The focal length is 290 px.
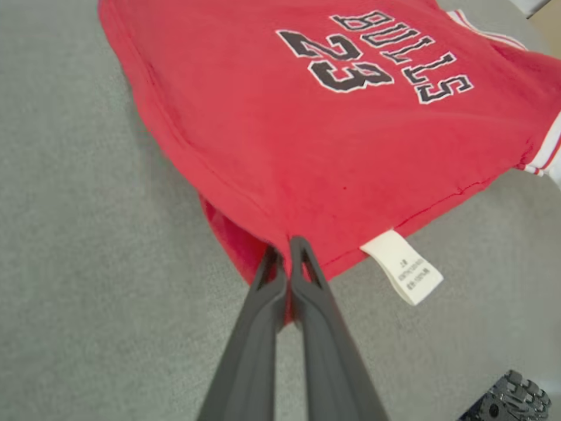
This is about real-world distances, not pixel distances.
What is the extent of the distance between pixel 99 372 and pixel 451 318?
248mm

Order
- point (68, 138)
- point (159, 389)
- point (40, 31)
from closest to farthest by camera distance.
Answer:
point (159, 389)
point (68, 138)
point (40, 31)

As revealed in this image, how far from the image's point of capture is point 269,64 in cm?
22.4

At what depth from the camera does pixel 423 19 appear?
12.50 inches

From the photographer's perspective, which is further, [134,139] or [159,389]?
[134,139]

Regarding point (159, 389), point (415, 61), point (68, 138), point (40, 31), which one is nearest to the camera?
point (159, 389)

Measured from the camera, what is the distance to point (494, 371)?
0.23 m

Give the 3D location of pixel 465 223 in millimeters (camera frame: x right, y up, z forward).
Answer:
(169, -11, 265)

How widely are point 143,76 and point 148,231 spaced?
101 mm

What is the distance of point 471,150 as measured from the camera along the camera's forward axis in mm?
222

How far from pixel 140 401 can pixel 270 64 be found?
0.24 metres

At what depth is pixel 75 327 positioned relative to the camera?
161 mm

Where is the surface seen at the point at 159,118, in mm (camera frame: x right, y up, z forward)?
(-72, 54, 170)

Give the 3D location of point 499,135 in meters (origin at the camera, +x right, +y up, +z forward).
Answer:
(0.180, 0.061, 0.233)

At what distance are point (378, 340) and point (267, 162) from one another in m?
0.15

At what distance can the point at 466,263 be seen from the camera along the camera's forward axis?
0.25 metres

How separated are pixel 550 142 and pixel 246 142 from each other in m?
0.25

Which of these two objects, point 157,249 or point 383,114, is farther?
point 383,114

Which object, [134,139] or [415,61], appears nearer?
[134,139]

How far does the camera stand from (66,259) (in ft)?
0.56

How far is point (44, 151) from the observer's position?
187 millimetres

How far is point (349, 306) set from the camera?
20.8 centimetres
